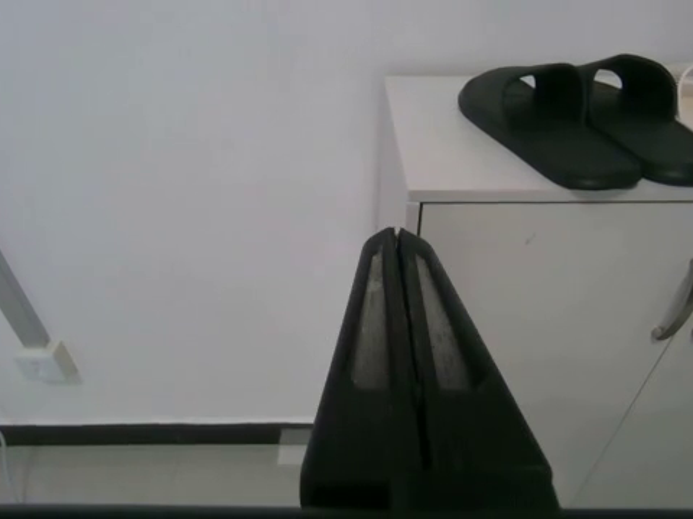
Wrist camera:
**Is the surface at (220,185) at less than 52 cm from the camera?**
nope

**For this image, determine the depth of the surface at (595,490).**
65.0 cm

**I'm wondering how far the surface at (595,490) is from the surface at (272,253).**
59.1 cm

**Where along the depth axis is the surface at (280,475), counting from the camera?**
100.1 cm

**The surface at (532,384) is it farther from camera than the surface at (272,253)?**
nope

